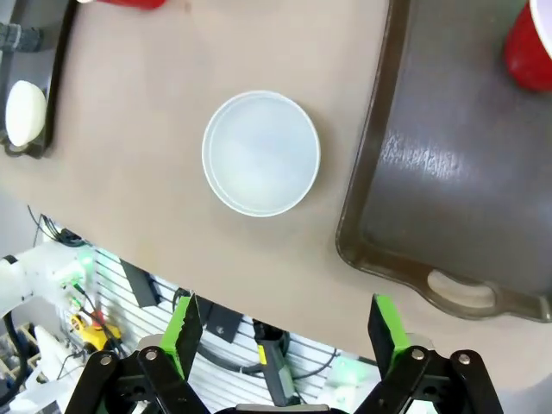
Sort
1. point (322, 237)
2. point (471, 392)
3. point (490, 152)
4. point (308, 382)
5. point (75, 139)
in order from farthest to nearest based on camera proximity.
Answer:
point (308, 382), point (75, 139), point (322, 237), point (490, 152), point (471, 392)

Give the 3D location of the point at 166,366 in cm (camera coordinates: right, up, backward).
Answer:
(-3.5, -4.7, -8.4)

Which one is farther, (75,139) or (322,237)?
(75,139)

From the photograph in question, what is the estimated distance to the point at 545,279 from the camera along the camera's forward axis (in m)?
0.250

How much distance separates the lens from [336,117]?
291 millimetres

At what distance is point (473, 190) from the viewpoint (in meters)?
0.261

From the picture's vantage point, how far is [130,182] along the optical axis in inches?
15.30

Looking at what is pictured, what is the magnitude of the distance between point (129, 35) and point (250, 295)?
1.233ft

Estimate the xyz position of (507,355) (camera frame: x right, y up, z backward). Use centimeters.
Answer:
(27.7, -17.2, -28.2)

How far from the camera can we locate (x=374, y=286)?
31.8 cm

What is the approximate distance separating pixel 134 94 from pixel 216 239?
0.709 feet

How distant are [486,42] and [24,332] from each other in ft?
12.391

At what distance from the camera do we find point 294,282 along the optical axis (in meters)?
0.346

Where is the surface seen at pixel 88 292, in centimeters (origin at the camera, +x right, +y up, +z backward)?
(-48.3, -19.8, -67.1)

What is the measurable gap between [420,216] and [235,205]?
18.0cm

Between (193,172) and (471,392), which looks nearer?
(471,392)

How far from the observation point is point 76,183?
0.426 meters

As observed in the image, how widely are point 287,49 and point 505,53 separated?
8.70 inches

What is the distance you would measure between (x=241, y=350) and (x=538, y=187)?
0.563 meters

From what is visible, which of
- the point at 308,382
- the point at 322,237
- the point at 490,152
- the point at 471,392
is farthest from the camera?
the point at 308,382

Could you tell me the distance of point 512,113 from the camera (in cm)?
23.1

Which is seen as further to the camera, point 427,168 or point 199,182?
point 199,182

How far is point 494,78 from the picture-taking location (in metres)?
0.229
